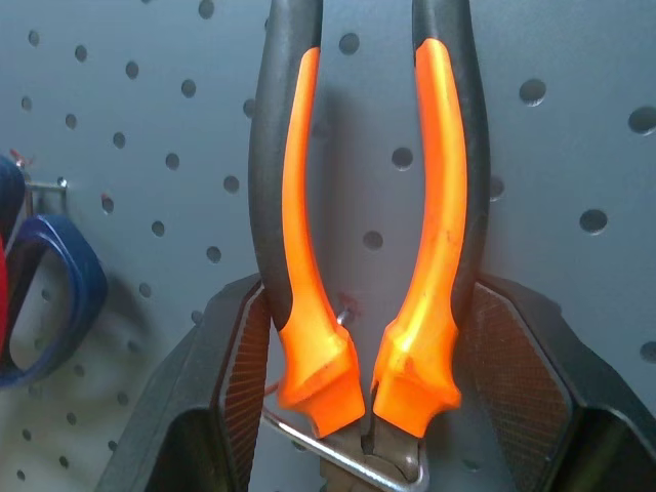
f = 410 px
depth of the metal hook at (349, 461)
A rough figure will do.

0.10 m

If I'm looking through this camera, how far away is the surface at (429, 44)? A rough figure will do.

0.08 m

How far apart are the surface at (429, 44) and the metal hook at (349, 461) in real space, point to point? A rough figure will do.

0.09 m

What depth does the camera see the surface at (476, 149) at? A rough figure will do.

0.08 m

